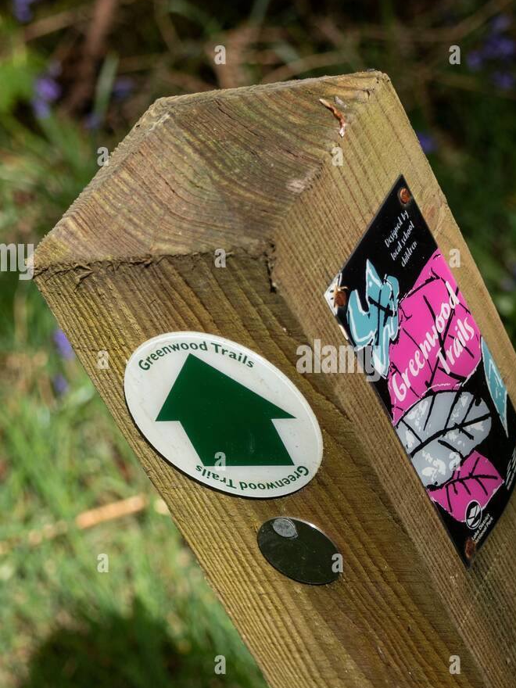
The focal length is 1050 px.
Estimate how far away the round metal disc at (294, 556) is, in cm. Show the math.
Endpoints: (262, 524), (336, 580)
True span ≈ 9.3 cm
Span in the image = √((336 - 262)² + (580 - 524)²) = 93 px
Depth = focal length × true span / span in the image = 1050 × 9.3 / 93 = 105.0 cm
